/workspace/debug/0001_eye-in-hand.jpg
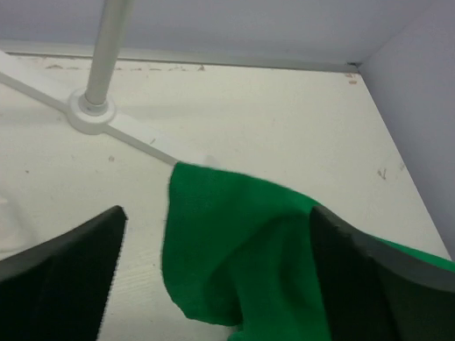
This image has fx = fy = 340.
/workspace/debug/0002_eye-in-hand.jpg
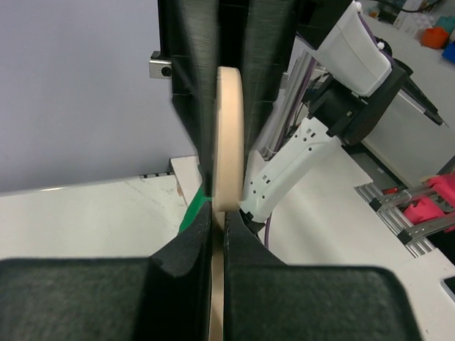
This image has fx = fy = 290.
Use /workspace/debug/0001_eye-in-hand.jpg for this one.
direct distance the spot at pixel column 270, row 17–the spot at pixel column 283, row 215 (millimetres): 524
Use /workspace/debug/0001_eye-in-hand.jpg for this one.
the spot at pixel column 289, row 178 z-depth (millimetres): 583
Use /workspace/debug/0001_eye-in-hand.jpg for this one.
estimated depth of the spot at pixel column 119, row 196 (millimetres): 437
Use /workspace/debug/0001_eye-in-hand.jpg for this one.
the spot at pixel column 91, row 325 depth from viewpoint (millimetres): 111
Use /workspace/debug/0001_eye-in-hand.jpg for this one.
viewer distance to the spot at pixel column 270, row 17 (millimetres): 601
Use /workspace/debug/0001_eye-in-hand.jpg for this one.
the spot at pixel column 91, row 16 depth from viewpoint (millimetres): 480
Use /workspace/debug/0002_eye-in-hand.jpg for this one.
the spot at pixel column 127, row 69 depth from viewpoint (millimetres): 562
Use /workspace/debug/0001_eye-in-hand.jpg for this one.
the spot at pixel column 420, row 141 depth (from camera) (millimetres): 780
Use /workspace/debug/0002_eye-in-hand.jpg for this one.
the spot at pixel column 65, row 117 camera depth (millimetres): 580
